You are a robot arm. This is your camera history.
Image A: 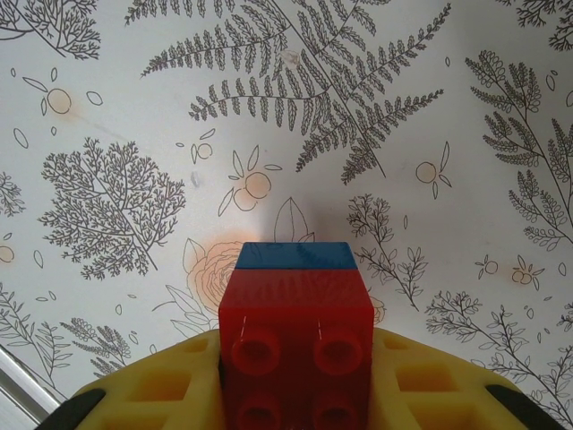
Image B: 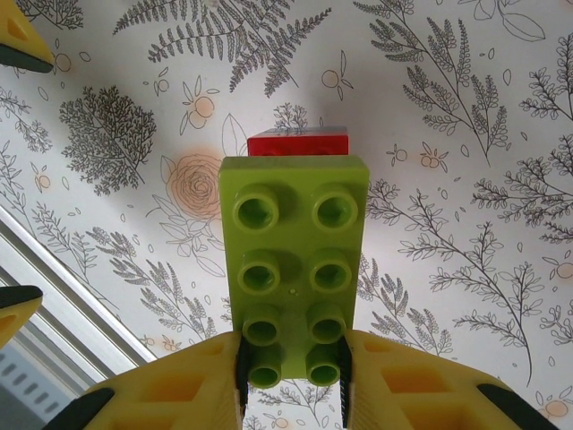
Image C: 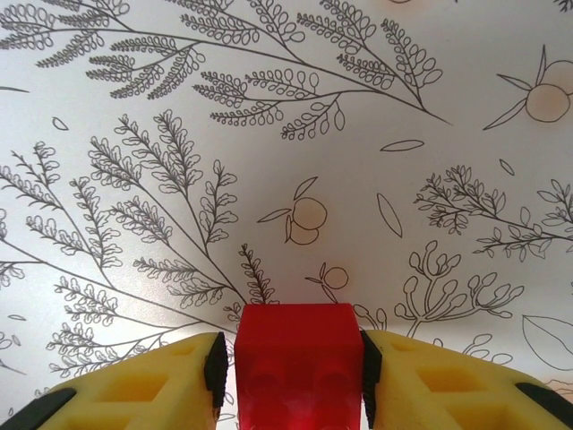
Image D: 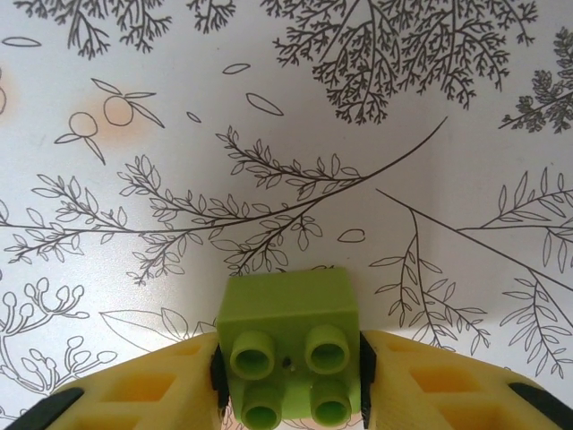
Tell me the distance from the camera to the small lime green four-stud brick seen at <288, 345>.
It's 3.1 inches away.
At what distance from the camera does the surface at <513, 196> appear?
It's about 3.4 inches away.
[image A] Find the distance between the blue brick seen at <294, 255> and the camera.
4.1 inches.
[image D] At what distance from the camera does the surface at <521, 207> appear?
Estimated at 3.5 inches.
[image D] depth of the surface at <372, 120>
I'd say 3.2 inches.
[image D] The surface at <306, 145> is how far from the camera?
Around 3.2 inches.
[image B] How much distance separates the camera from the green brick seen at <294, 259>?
Around 3.2 inches.
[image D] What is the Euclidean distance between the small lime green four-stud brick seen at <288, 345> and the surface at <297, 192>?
Roughly 1.4 inches in a straight line.
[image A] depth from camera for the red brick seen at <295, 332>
I'd say 3.1 inches.
